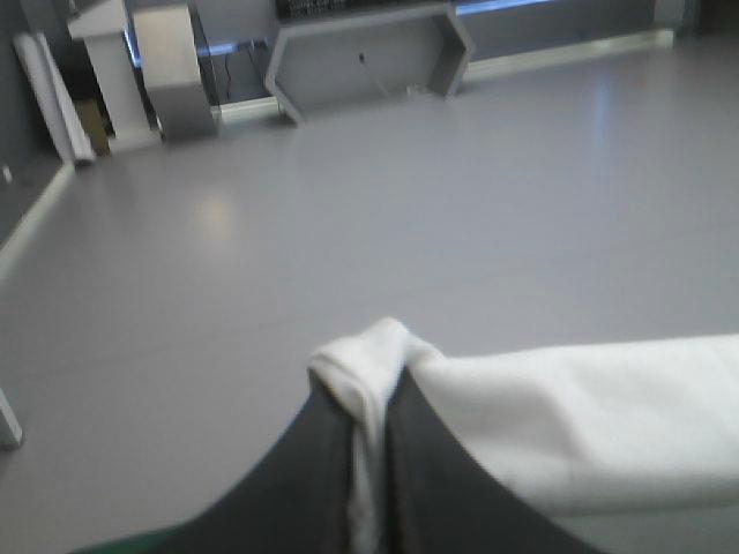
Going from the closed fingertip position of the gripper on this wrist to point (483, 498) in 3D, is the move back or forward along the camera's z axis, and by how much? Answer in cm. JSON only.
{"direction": "back", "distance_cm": 4.9}

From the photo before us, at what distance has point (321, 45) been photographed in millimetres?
4961

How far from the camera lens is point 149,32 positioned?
4.454 m

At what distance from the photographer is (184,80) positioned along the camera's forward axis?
14.722 ft

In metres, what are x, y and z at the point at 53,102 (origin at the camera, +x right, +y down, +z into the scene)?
(-2.433, -1.149, 4.514)

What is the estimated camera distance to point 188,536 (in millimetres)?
67

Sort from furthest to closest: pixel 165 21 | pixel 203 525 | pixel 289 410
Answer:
pixel 165 21 → pixel 289 410 → pixel 203 525

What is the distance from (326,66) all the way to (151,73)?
1453 millimetres

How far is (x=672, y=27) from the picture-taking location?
5.504 metres

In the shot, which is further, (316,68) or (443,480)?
(316,68)

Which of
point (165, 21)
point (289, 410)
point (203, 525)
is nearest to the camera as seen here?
point (203, 525)

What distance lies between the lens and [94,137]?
4791 millimetres

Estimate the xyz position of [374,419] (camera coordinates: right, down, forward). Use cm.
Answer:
(0.2, 2.8, 9.4)

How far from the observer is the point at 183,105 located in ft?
15.178

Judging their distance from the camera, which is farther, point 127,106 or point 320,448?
point 127,106

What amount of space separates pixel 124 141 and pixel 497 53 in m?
3.435

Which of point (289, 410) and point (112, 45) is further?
point (112, 45)

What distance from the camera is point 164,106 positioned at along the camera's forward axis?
15.167 feet

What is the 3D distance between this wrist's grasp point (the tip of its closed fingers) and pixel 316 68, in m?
5.189

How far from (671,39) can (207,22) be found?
169.12 inches

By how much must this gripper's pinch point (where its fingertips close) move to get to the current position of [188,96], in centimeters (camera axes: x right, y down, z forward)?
(-139.9, -124.4, 444.0)

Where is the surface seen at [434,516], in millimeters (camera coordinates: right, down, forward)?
(8, 31, 66)

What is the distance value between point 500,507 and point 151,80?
4.889 meters

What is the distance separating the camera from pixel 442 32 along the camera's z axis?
5091mm

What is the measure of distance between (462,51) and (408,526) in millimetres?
5183

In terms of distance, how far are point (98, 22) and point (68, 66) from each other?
589mm

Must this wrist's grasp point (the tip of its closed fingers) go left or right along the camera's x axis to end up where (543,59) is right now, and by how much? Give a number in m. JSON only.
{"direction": "right", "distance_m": 1.668}
